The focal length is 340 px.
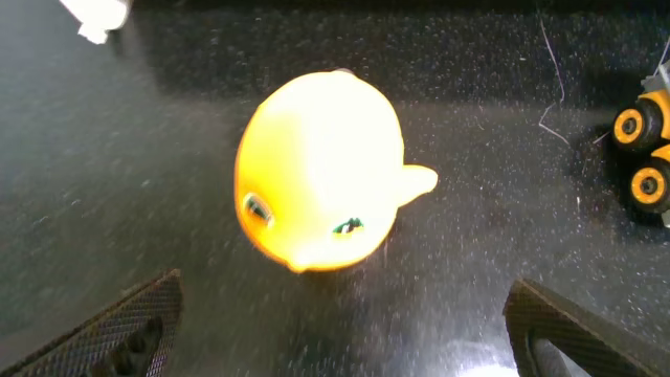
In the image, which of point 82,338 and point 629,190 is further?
point 629,190

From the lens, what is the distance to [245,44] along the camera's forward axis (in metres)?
0.298

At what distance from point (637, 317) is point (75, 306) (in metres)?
0.352

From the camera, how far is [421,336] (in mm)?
202

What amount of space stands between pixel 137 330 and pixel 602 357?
0.098m

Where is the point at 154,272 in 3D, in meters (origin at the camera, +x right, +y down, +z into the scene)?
(-0.118, 0.057, 0.231)

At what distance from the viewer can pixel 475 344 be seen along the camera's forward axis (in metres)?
0.198

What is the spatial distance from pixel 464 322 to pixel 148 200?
23.2cm

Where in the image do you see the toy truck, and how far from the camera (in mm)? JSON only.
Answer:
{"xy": [650, 186], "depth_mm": 210}

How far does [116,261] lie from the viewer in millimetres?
236

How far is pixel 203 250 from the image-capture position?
0.234 meters

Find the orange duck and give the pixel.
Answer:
(319,173)

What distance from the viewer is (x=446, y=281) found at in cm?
21.3

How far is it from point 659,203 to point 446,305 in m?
0.142

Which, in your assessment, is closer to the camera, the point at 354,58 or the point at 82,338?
the point at 82,338

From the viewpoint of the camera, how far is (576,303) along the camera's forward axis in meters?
0.201

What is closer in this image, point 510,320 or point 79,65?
point 510,320

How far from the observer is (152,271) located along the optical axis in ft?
0.758

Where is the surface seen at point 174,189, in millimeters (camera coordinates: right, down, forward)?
(-115, 0, 253)
